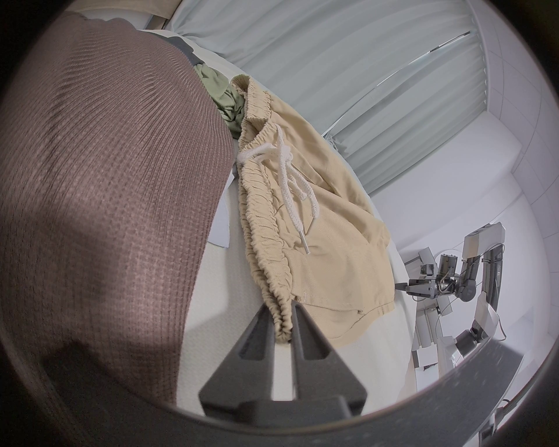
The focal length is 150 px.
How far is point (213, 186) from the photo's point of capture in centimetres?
8.1

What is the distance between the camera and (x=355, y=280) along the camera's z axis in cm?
16.0

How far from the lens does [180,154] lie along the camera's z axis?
0.211 feet

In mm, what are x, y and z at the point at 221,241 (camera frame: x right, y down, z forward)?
(-36, 11, 90)

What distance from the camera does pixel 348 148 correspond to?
1355 millimetres

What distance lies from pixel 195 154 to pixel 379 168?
2087mm

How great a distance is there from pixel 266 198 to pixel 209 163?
0.157 feet

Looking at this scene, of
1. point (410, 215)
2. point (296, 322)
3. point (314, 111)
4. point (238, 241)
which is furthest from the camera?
point (410, 215)

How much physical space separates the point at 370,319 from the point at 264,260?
0.172 metres

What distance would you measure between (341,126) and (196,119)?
1.480 meters

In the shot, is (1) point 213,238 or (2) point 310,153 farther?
(2) point 310,153

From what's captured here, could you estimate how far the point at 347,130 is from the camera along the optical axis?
1.189m

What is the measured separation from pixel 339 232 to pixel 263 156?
0.437 feet

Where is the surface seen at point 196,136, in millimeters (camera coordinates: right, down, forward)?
(-51, -53, 77)

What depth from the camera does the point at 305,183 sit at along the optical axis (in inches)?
5.42

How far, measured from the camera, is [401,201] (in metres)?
1.719

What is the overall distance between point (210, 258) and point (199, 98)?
125mm

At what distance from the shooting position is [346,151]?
4.573 ft

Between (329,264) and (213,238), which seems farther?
(329,264)

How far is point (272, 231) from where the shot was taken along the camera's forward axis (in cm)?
10.3

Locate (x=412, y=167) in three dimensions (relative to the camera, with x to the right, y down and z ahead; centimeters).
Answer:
(184.8, -77.7, 158.9)

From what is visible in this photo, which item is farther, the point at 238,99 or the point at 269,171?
the point at 238,99

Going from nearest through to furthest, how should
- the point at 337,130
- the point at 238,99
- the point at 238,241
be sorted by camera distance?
the point at 238,241 → the point at 238,99 → the point at 337,130
